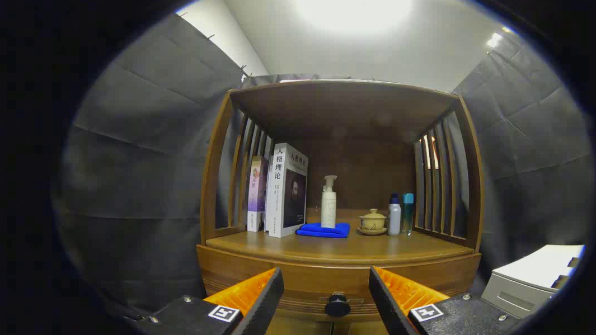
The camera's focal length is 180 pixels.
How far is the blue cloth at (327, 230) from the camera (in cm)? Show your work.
True size ≈ 14.1 cm
Edge pixels: (296, 230), (349, 230)
Apparent size = 349 − 296 = 53 px
Depth = focal length × true size ÷ apparent size = 180 × 14.1 ÷ 53 = 47.9 cm
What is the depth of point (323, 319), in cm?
23.5
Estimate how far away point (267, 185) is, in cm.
48.7
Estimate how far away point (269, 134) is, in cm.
60.7
